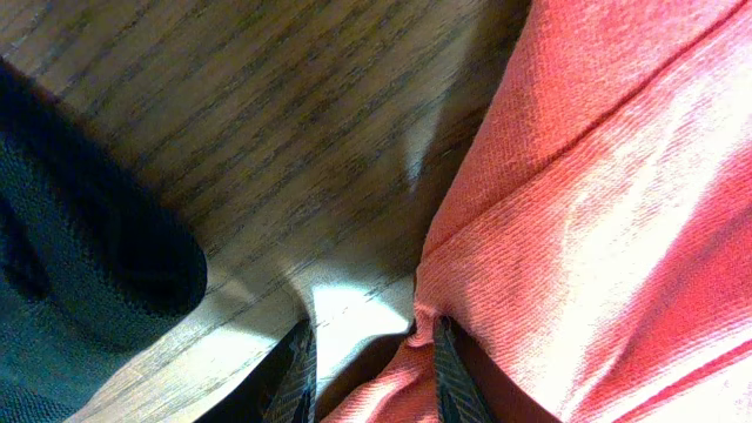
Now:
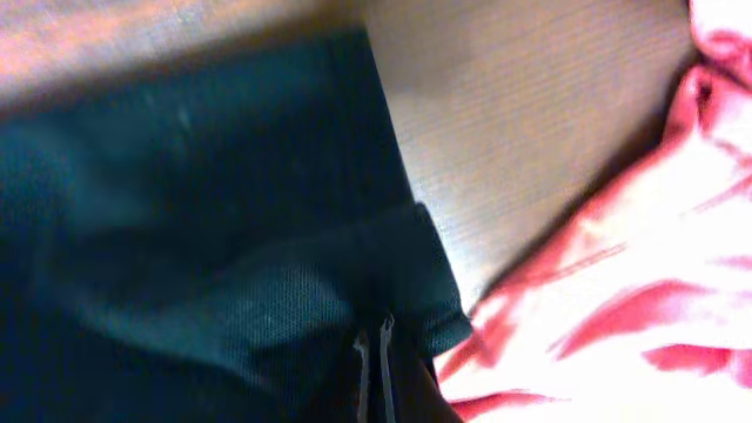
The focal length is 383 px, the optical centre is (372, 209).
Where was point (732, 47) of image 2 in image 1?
out of view
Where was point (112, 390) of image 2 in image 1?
out of view
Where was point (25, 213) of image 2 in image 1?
out of view
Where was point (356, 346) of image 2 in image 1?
on the gripper
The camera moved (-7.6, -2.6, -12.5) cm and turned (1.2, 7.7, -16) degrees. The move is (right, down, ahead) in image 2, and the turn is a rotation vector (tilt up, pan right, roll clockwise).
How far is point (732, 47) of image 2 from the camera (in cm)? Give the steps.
In image 1: out of view, so can't triangulate
Depth by eye ≈ 15.8 cm
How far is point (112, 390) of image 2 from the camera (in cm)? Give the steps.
In image 1: out of view, so can't triangulate
Depth by eye ≈ 16.4 cm
